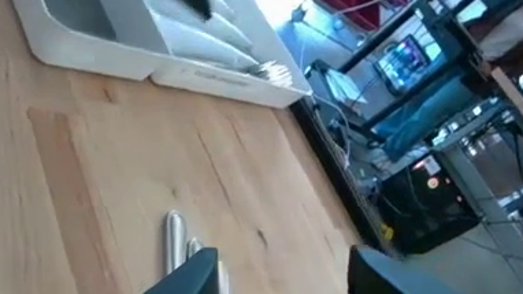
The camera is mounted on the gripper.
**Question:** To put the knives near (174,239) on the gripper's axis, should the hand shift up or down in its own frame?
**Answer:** down

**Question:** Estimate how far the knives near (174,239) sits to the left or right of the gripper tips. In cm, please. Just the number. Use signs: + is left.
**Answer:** 6.9

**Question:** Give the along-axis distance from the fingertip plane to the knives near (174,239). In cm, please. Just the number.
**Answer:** 21.6

